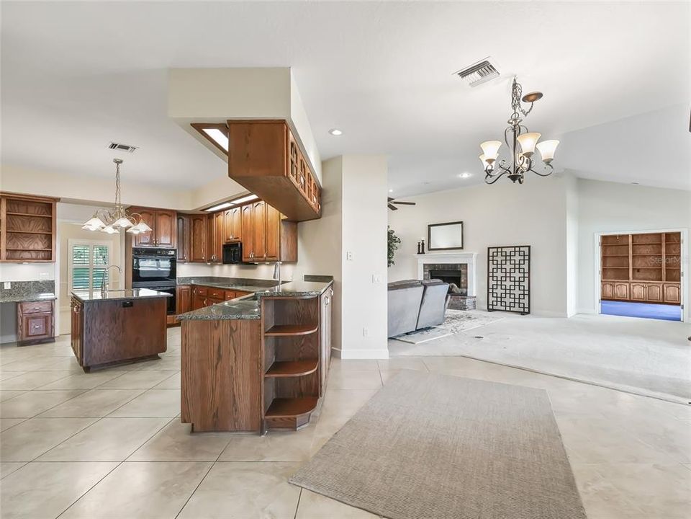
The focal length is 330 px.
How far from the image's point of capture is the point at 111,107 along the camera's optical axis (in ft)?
9.84

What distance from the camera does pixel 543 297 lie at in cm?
743

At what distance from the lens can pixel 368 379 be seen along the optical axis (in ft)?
11.4

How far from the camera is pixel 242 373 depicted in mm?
2389

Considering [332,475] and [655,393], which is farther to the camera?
[655,393]

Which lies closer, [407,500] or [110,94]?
[407,500]

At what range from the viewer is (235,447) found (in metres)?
2.19

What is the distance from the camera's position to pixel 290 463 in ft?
6.61

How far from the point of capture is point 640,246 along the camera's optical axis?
31.0 ft

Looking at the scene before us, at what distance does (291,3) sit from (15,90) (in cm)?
258

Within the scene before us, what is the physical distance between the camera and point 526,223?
770cm

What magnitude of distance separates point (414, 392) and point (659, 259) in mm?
10168

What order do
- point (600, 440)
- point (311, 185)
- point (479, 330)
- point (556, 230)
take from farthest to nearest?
point (556, 230)
point (479, 330)
point (311, 185)
point (600, 440)

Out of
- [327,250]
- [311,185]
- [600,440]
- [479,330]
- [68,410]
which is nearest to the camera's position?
[600,440]

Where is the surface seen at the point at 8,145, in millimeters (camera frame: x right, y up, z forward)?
(-4017, 1359, 3914)

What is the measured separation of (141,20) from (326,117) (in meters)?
1.62

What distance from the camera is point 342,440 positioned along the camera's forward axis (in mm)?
2254

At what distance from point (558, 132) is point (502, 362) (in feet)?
9.03

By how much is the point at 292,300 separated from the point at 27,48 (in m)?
2.51

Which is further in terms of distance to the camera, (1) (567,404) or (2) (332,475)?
(1) (567,404)

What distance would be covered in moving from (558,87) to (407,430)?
9.85 feet

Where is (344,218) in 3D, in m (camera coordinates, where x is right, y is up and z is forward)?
(-0.01, 0.54, 4.29)

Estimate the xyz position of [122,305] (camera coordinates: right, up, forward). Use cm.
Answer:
(-270, -55, 397)
